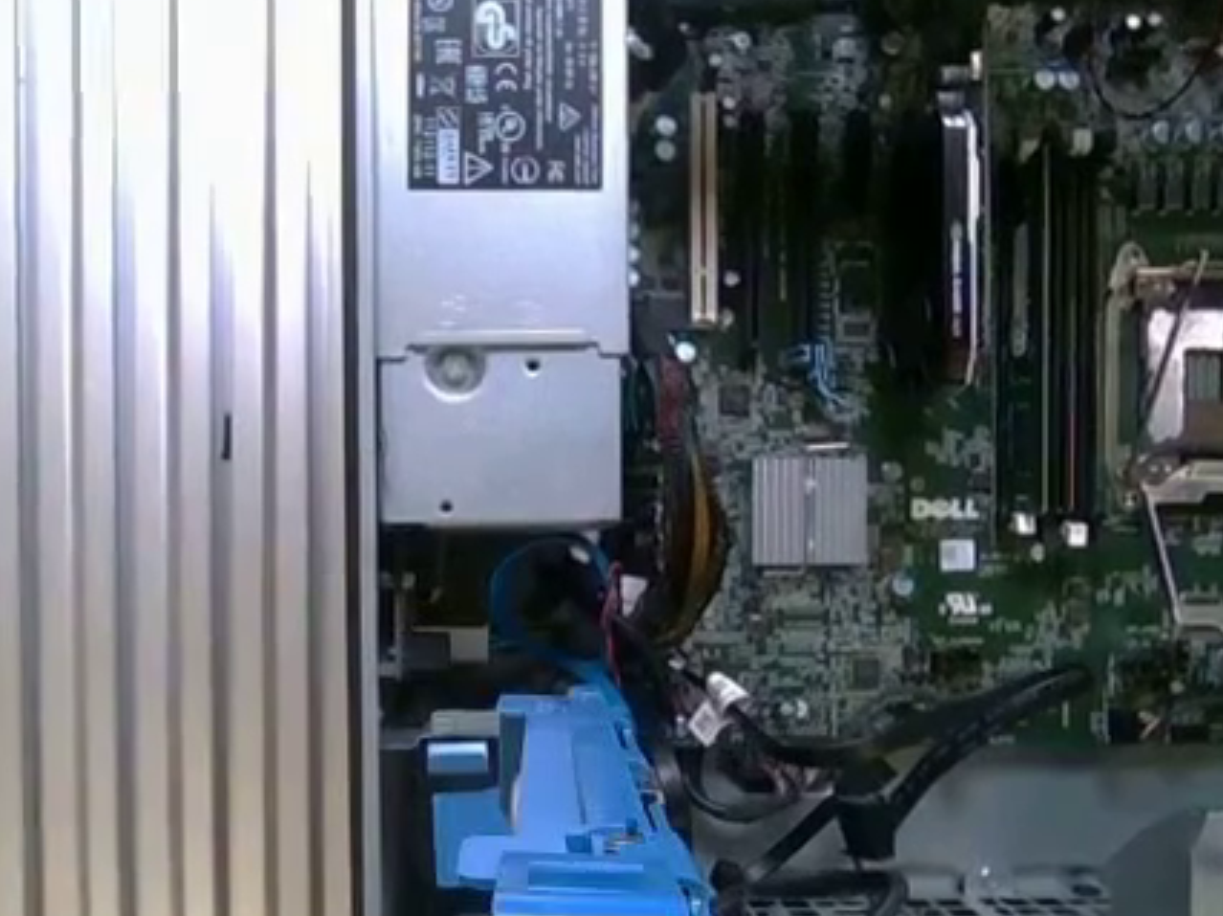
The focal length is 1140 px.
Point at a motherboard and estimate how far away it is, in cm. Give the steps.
Pixel: (1029, 317)
Edges: (1016, 1), (1016, 673)
Span in the image = 673 - 1 = 672 px
Actual span ≈ 25.3 cm
Distance from the camera = focal length · actual span / span in the image = 1140 · 25.3 / 672 = 42.9 cm
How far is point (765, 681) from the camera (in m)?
0.438
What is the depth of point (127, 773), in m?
0.463
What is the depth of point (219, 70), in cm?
45.3
